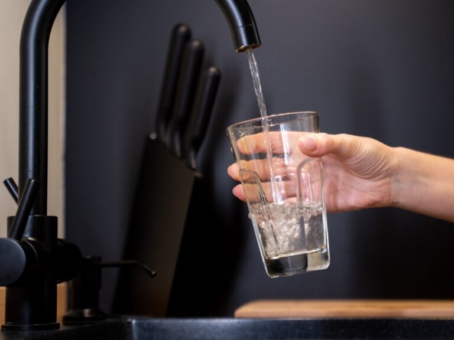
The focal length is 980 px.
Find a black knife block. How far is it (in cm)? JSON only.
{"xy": [171, 242], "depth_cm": 111.8}
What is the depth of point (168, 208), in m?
1.143
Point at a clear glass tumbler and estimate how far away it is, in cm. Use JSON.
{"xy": [282, 192], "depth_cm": 85.3}
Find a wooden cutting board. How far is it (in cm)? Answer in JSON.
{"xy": [404, 310], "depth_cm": 113.2}
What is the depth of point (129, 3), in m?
1.282
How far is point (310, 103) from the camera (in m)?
1.293
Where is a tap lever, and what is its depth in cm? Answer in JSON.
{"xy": [24, 209], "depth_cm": 84.3}
